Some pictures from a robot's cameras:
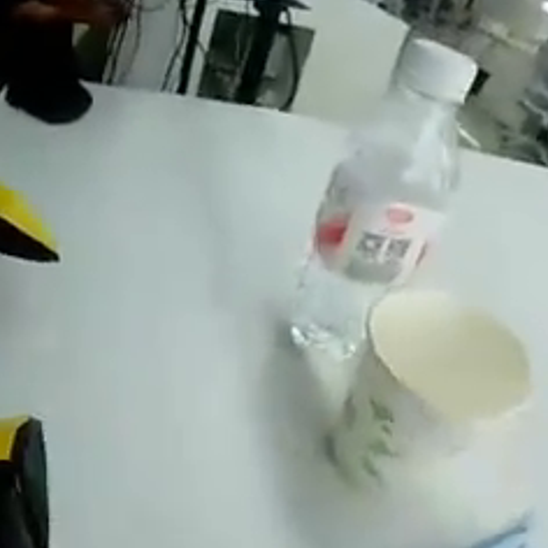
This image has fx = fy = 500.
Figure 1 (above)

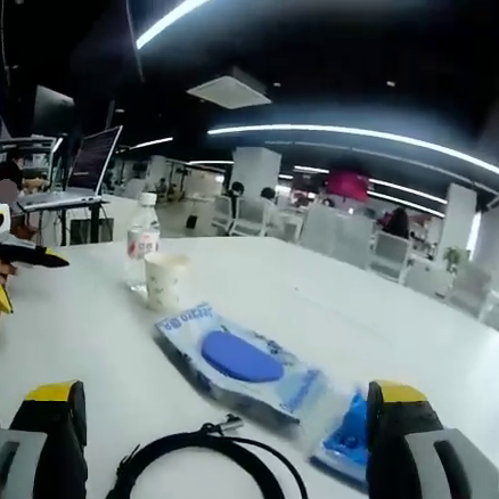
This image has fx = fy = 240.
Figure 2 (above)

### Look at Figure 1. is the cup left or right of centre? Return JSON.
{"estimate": "right"}

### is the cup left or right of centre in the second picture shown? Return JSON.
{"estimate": "left"}

